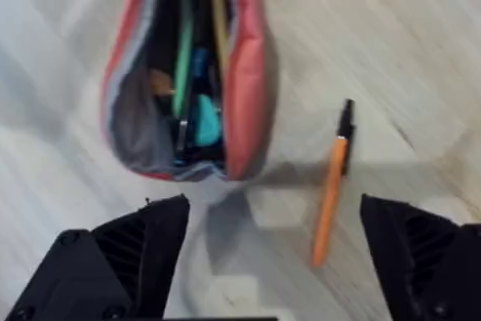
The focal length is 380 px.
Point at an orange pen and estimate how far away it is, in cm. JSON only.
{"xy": [329, 187], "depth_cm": 31.9}
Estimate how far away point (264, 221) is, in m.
0.332
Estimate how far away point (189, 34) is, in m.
0.292
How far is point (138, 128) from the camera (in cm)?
26.3
